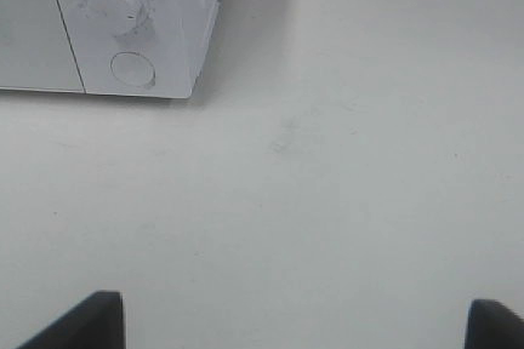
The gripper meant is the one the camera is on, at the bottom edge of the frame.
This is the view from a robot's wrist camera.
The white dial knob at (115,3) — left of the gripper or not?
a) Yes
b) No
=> a)
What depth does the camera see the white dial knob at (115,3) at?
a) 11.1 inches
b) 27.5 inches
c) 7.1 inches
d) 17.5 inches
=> d)
